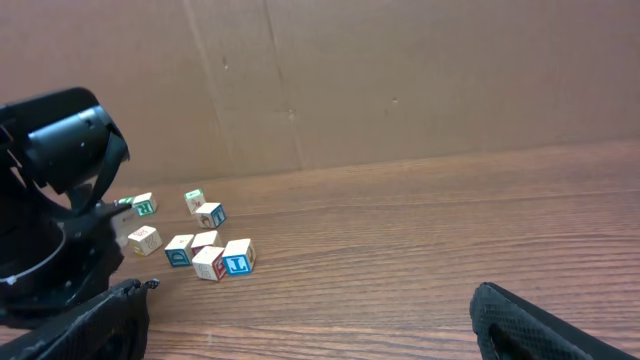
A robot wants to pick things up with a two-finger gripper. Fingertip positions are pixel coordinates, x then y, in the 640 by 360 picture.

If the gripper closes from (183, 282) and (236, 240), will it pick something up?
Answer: Yes

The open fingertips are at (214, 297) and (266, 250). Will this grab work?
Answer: No

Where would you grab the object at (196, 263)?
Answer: [[187, 276], [226, 241]]

